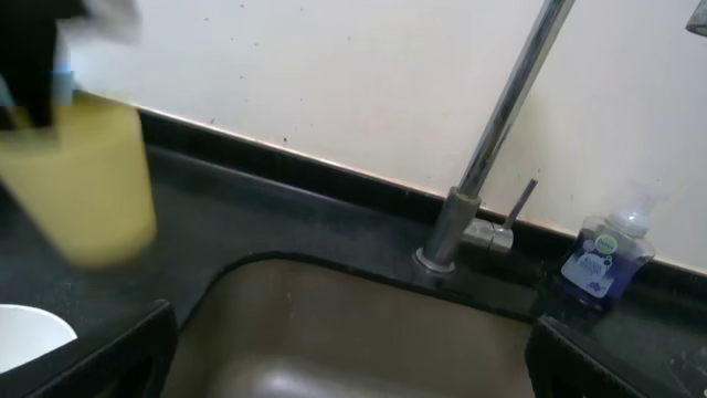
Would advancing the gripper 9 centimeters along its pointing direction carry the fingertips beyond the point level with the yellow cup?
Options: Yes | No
No
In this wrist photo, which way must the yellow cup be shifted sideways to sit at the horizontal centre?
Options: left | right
right
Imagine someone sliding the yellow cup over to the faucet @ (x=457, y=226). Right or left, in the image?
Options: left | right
right
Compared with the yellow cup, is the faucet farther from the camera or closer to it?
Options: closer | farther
farther
